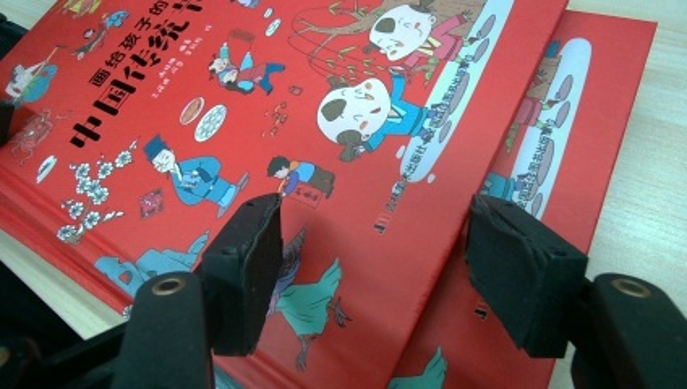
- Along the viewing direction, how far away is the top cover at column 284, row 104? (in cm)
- 12.3 cm, roughly.
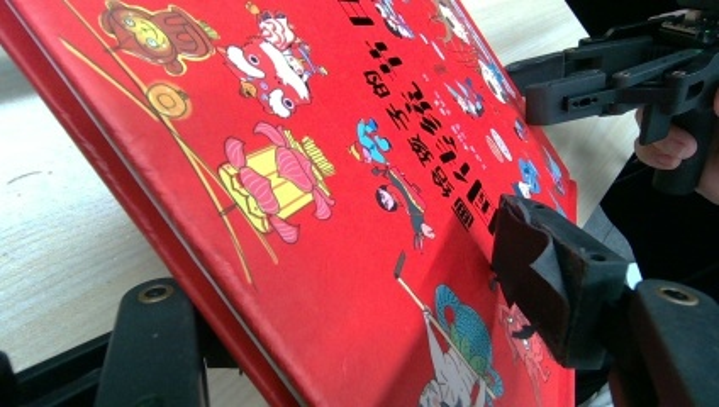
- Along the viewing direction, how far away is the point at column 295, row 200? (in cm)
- 7.0 cm, roughly.
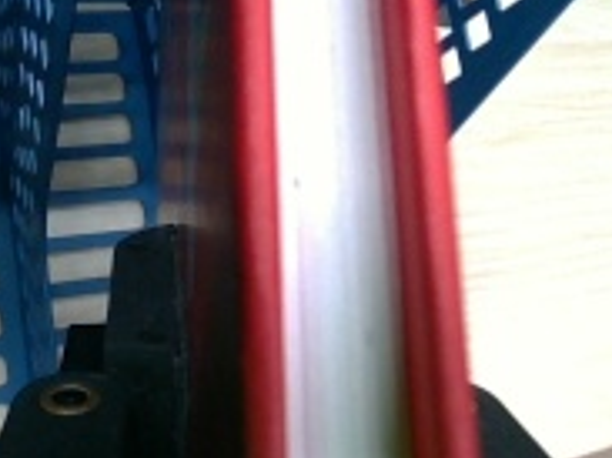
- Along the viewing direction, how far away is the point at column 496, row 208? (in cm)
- 48.9 cm, roughly.
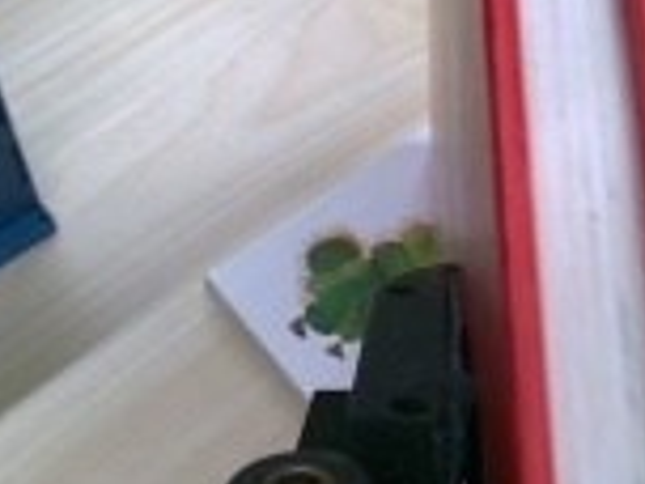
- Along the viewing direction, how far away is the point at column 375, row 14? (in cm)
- 36.6 cm, roughly.
